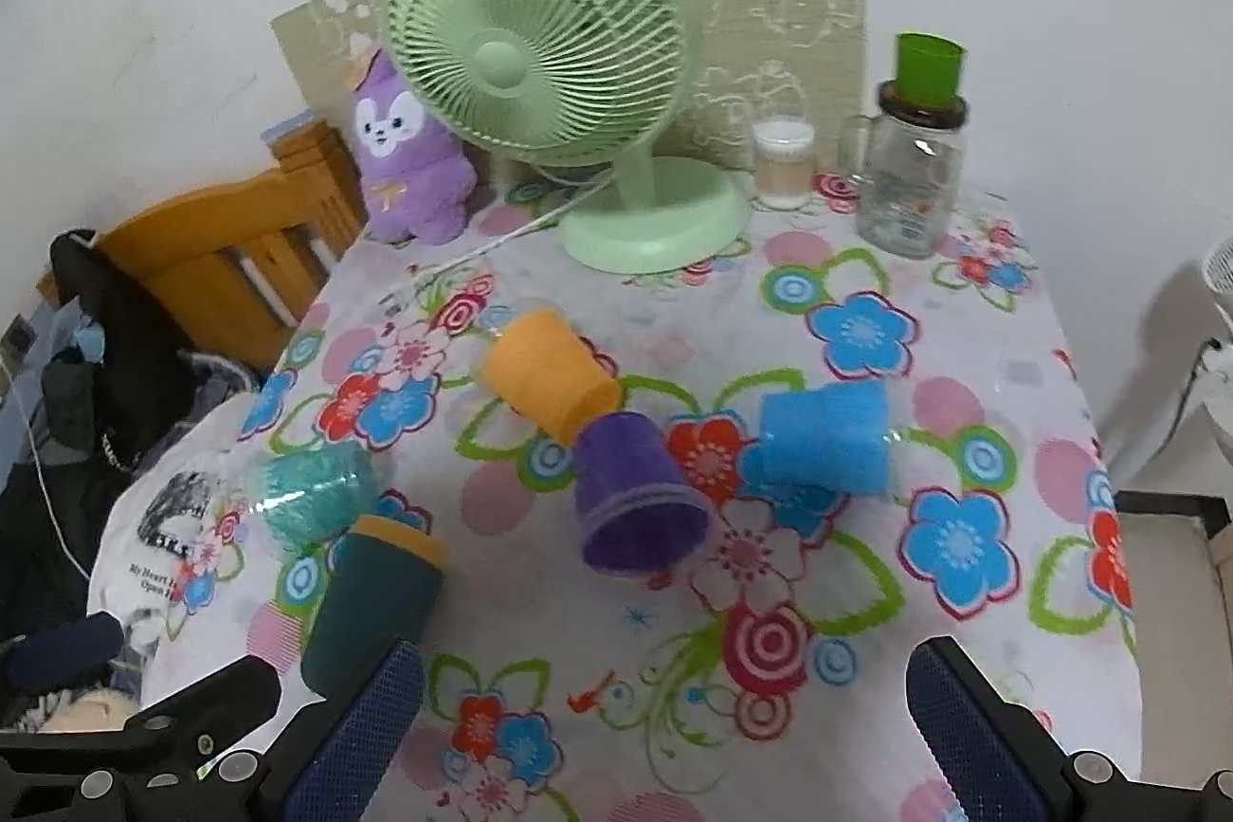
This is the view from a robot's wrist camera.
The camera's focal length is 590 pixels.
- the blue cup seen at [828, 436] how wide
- ~71 millimeters
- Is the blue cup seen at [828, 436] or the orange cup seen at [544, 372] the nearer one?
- the blue cup
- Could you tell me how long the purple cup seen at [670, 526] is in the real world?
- ~92 millimeters
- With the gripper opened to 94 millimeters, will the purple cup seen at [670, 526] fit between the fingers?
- yes
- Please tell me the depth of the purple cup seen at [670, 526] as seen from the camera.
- ~328 millimeters
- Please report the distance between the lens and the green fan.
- ~242 millimeters
